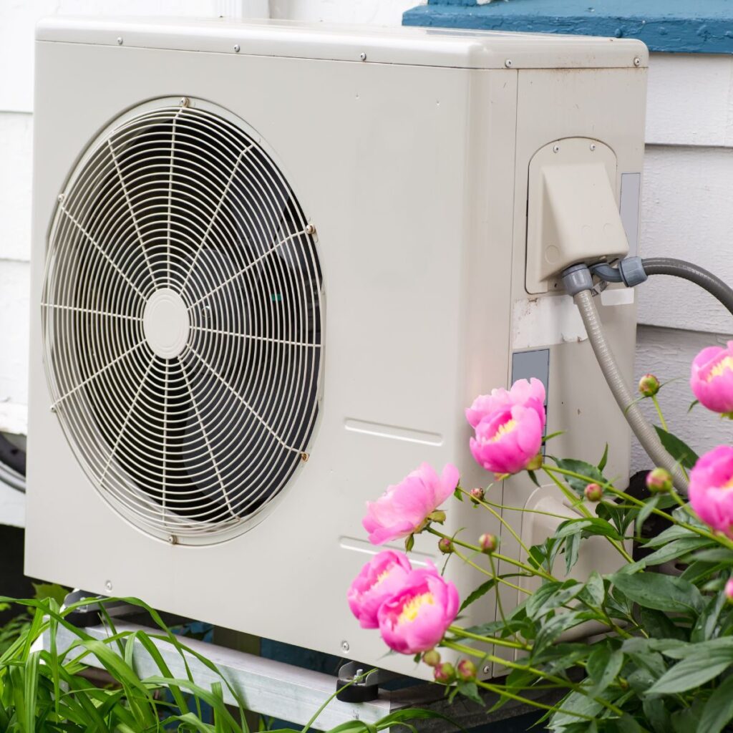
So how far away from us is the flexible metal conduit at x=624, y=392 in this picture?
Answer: 6.5 feet
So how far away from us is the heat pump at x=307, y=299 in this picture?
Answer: 6.6 feet
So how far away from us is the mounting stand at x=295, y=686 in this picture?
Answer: 6.8 feet
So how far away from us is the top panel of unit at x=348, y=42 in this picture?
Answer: 6.4 feet
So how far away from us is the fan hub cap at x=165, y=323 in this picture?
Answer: 6.9 feet
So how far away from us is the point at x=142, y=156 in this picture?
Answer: 7.2 feet
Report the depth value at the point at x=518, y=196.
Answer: 6.4 feet
